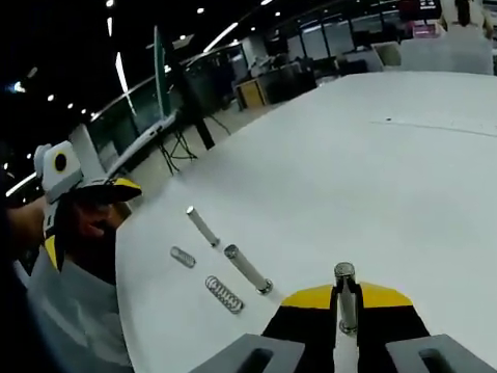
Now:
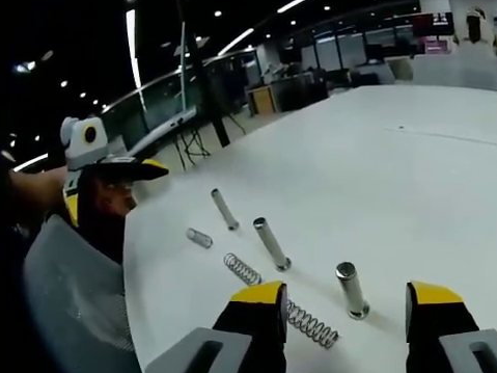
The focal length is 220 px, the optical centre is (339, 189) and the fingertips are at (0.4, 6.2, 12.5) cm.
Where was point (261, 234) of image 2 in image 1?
[235, 262]
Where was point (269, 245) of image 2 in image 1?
[245, 271]
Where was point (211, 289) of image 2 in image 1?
[199, 312]
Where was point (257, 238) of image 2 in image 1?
[232, 265]
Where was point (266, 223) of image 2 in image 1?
[238, 251]
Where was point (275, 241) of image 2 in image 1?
[251, 266]
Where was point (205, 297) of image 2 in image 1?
[193, 322]
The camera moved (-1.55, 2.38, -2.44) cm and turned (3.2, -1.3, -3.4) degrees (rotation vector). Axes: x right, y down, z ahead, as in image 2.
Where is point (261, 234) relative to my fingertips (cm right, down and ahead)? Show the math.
Same point in image 1: (235, 262)
Lens distortion: too large to triangulate
Estimated depth ≈ 17.2 cm
Right of the camera ≈ -6.4 cm
Down from the camera ≈ 3.7 cm
From the fingertips = (right, down, depth) - fingertips = (-6.4, 3.7, 17.2) - (0.4, 6.2, 12.5) = (-6.8, -2.5, 4.7) cm
Would the fingertips close on that exact spot? no
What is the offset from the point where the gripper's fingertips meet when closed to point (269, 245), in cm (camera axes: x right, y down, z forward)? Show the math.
Same point in image 1: (245, 271)
Lens distortion: too large to triangulate
Estimated depth ≈ 18.0 cm
Right of the camera ≈ -6.1 cm
Down from the camera ≈ 4.9 cm
From the fingertips = (right, down, depth) - fingertips = (-6.1, 4.9, 18.0) - (0.4, 6.2, 12.5) = (-6.5, -1.3, 5.5) cm
Would the fingertips close on that exact spot? no
